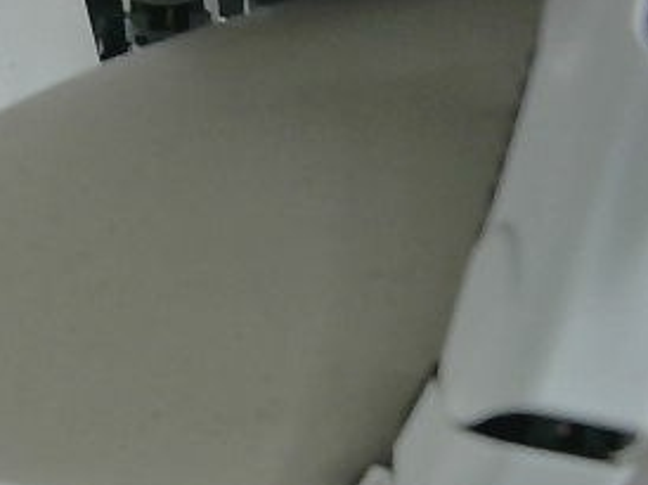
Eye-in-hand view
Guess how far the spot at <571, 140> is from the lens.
7.8 cm
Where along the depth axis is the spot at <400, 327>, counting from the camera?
10.7 cm
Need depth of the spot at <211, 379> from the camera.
11.3 cm
